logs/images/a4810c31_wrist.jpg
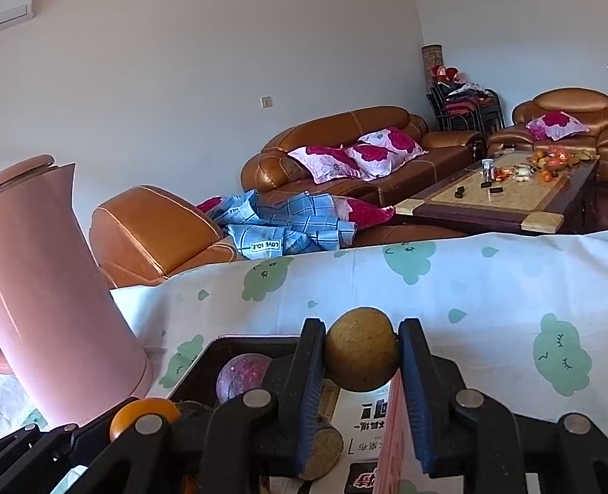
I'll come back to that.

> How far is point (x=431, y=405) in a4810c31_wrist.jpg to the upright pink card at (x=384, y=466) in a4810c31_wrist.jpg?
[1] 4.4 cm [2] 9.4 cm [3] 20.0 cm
[2] 9.4 cm
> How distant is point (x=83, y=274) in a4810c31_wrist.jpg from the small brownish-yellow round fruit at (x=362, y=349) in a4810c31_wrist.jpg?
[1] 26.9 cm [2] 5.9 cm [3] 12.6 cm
[1] 26.9 cm
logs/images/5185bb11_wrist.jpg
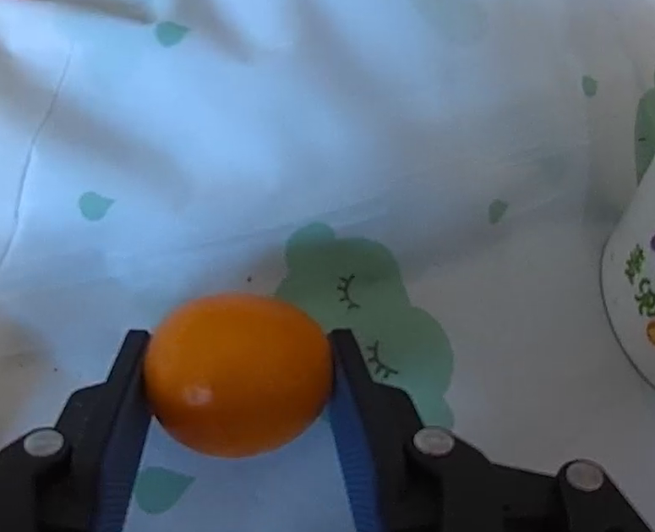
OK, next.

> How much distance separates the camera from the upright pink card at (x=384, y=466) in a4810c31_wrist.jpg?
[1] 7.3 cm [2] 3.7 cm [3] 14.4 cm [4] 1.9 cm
[3] 14.4 cm
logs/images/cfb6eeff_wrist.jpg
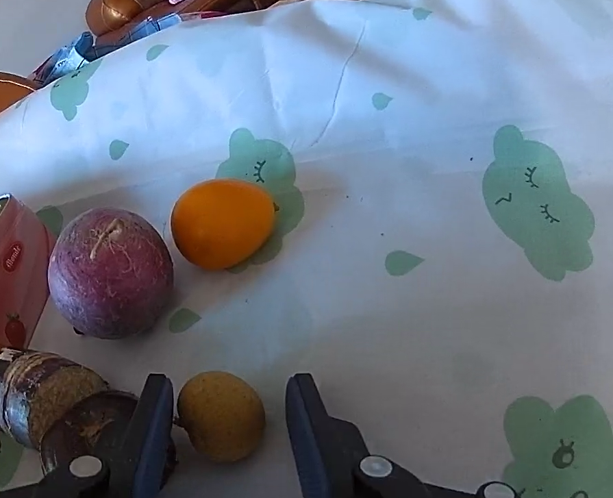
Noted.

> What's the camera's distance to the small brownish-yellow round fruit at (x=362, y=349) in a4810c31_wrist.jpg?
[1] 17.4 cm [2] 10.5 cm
[2] 10.5 cm
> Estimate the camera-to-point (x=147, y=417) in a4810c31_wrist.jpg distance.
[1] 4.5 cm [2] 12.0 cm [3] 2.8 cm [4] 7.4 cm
[4] 7.4 cm
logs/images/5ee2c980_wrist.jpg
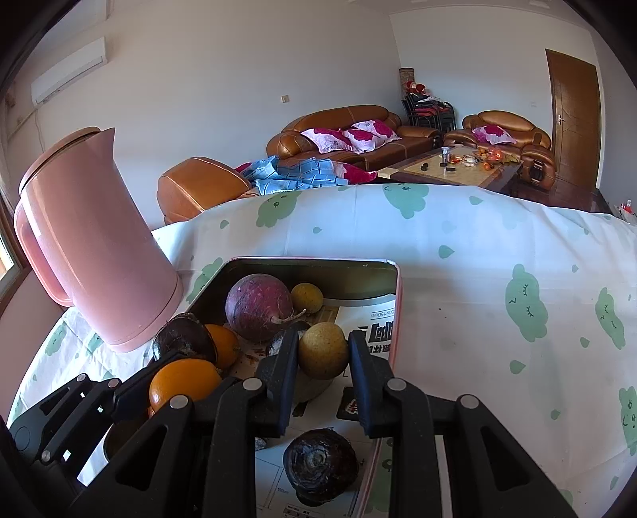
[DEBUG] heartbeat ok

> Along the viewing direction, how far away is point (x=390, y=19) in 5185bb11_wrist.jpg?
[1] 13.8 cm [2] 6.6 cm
[1] 13.8 cm
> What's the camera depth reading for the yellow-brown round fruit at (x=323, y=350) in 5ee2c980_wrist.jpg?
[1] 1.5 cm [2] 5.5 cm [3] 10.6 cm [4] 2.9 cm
[3] 10.6 cm
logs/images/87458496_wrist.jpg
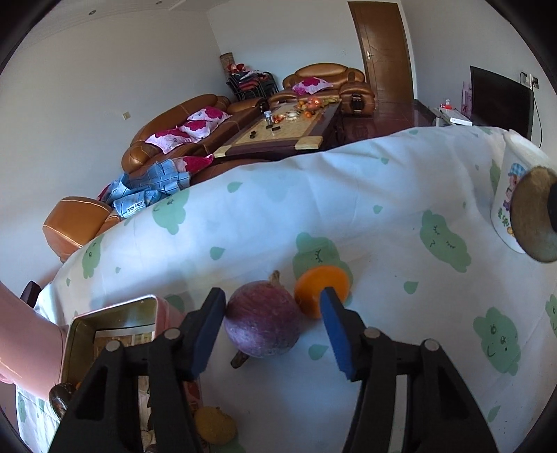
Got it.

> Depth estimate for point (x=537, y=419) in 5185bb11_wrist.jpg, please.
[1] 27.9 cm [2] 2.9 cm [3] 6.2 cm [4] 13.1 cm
[4] 13.1 cm
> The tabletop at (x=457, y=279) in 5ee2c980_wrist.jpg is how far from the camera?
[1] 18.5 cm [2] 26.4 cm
[1] 18.5 cm
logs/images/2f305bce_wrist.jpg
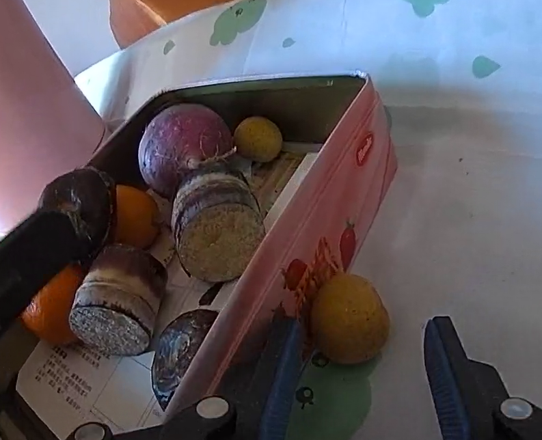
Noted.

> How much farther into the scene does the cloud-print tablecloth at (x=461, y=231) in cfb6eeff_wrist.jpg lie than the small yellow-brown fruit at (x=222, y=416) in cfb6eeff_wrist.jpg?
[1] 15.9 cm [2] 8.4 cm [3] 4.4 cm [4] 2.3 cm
[3] 4.4 cm
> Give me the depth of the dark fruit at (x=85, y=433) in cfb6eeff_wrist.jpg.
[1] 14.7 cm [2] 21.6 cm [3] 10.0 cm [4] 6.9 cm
[3] 10.0 cm
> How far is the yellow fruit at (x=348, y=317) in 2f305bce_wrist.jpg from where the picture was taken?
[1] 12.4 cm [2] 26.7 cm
[1] 12.4 cm
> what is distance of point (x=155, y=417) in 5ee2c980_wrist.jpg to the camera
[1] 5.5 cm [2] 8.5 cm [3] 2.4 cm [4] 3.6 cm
[1] 5.5 cm
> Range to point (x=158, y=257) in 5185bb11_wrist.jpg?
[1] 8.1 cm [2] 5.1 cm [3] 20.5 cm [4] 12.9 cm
[4] 12.9 cm
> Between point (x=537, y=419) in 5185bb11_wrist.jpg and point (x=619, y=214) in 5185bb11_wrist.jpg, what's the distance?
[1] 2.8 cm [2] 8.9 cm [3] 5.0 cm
[2] 8.9 cm
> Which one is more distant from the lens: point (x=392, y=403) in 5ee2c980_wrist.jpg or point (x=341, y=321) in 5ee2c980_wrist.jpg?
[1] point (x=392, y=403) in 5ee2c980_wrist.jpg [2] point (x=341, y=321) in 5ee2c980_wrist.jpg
[2] point (x=341, y=321) in 5ee2c980_wrist.jpg
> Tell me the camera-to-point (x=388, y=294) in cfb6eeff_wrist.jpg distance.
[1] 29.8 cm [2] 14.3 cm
[2] 14.3 cm
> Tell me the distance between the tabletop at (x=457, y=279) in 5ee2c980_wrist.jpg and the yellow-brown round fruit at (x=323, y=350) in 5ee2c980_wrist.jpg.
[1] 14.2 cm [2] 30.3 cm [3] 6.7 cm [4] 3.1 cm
[1] 14.2 cm
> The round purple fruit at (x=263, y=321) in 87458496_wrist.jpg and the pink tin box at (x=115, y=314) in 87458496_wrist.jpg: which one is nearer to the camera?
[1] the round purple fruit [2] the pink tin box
[1] the round purple fruit
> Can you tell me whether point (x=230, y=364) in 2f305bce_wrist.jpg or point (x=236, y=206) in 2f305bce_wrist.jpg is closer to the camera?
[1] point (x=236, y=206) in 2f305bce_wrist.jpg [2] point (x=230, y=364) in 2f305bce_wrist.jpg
[2] point (x=230, y=364) in 2f305bce_wrist.jpg
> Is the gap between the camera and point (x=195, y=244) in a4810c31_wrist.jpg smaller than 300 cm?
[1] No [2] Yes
[2] Yes
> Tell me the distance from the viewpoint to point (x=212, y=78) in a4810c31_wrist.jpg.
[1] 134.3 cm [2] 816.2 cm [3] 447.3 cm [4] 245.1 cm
[4] 245.1 cm
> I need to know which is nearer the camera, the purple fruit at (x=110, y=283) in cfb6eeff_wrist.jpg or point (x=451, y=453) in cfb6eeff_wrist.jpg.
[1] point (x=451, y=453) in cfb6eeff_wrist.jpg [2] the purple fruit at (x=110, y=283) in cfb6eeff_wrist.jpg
[1] point (x=451, y=453) in cfb6eeff_wrist.jpg
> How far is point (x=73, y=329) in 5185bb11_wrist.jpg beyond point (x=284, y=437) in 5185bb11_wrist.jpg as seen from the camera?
2.1 cm.
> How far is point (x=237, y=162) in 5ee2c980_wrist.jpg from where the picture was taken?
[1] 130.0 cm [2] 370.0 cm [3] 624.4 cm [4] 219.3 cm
[4] 219.3 cm
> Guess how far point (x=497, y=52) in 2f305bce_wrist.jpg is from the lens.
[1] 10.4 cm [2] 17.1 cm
[2] 17.1 cm
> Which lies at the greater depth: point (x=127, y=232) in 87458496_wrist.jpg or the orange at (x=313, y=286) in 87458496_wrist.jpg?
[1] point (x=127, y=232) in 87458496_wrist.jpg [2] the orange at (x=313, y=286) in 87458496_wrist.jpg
[1] point (x=127, y=232) in 87458496_wrist.jpg
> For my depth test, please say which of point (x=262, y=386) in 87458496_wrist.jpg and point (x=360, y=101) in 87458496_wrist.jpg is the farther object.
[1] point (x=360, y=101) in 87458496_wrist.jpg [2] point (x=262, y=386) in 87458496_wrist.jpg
[1] point (x=360, y=101) in 87458496_wrist.jpg
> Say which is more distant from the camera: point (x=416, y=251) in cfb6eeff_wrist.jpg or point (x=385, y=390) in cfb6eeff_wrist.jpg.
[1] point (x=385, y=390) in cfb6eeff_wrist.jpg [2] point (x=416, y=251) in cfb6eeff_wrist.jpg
[2] point (x=416, y=251) in cfb6eeff_wrist.jpg
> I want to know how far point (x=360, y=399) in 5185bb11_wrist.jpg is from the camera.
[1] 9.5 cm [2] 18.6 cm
[1] 9.5 cm
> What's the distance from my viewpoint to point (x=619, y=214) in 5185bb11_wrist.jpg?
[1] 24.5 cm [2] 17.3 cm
[2] 17.3 cm
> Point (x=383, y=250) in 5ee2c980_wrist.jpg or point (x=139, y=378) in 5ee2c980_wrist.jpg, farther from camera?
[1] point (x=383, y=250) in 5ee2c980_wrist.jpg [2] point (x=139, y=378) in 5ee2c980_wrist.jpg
[1] point (x=383, y=250) in 5ee2c980_wrist.jpg
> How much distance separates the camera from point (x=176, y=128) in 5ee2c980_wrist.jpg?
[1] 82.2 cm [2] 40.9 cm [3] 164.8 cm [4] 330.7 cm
[3] 164.8 cm
